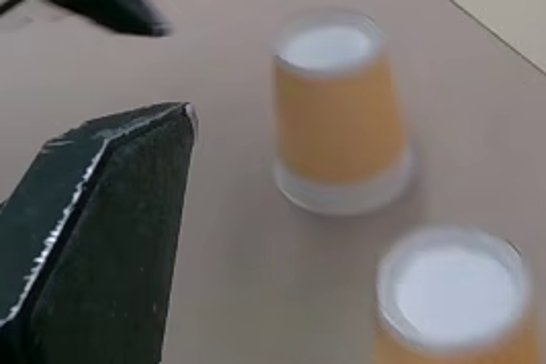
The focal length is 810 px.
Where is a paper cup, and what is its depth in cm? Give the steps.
Pixel: (457, 354)
Edge pixels: (375, 347), (538, 347)
Apparent size = 538 - 375 = 163 px
Real size ~ 5.5 cm
Distance = focal length * real size / apparent size = 810 * 5.5 / 163 = 27.3 cm
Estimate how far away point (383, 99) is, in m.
0.393
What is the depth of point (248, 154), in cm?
46.4
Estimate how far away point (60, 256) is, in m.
0.063
